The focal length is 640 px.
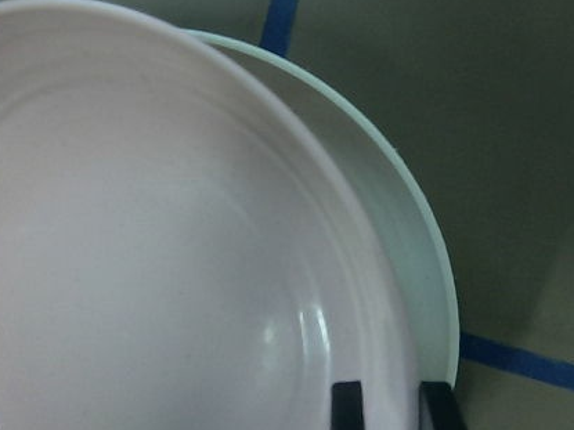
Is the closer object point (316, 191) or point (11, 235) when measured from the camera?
point (316, 191)

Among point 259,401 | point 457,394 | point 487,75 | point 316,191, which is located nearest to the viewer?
point 316,191

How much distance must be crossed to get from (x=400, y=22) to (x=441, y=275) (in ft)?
0.286

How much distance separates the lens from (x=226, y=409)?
198mm

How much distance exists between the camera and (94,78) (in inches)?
6.83

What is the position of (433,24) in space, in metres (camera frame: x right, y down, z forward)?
(0.050, -0.065, 0.213)

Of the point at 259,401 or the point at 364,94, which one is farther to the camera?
the point at 364,94

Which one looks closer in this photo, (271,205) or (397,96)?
(271,205)

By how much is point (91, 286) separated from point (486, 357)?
13.9cm

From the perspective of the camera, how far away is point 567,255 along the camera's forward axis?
22.0cm

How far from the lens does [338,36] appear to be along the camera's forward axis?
221mm

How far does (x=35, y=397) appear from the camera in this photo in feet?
0.721

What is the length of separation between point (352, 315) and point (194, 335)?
0.175 ft

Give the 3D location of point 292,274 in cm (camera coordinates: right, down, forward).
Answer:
(0.2, 1.7, 18.0)

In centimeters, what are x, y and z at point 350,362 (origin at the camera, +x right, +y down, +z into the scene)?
(1.7, 3.9, 17.1)

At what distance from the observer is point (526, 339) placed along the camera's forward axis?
0.228m

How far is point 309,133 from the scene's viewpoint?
16.1 centimetres

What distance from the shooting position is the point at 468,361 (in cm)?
23.4

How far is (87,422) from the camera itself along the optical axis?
0.707 ft

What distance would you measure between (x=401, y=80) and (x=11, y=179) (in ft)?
0.422

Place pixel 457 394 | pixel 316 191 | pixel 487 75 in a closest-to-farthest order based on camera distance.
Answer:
1. pixel 316 191
2. pixel 487 75
3. pixel 457 394

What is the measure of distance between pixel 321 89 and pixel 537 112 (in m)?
0.078

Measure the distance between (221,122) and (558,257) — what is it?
130 millimetres
